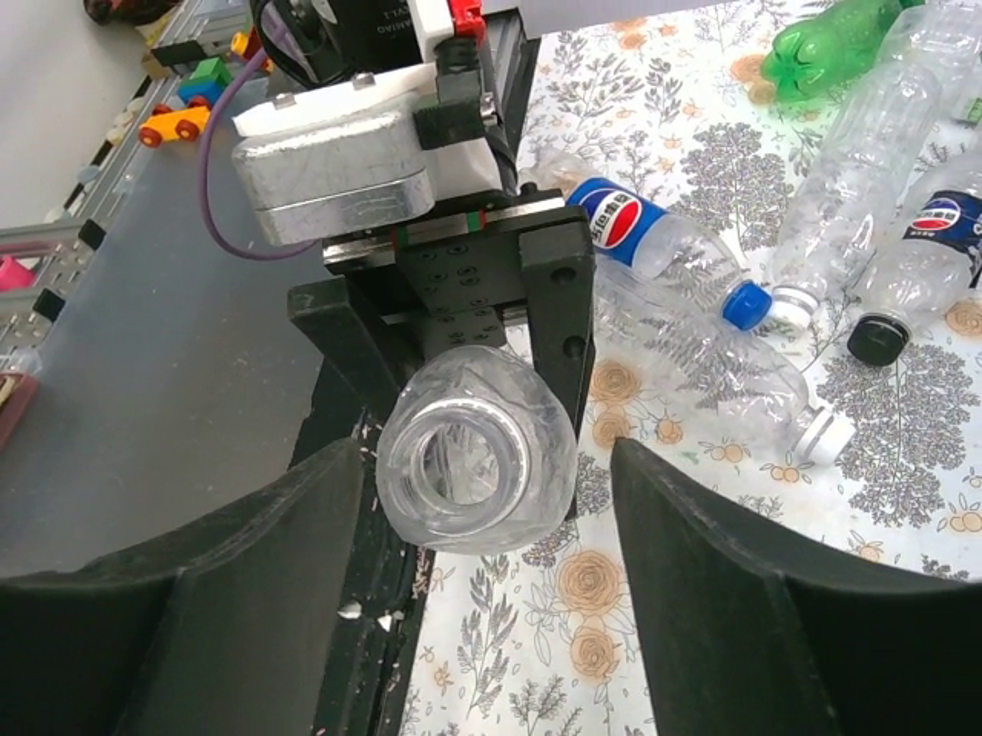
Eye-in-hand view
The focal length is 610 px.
Of the two objects the blue-labelled bottle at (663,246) and the white cap at (830,433), the closer one to the fingertips is the white cap.
Compared with the jaws, the blue cap at (748,305) is further to the right in the image.
The vertical direction in the picture that takes the white cap at (830,433) to the blue cap at (748,305) is up.
